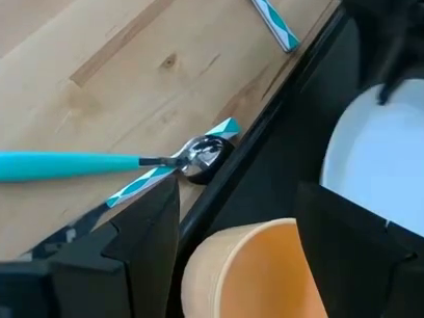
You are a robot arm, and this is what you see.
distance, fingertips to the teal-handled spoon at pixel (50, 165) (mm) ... 168
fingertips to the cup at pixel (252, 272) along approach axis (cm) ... 9.6
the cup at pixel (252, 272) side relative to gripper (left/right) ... right
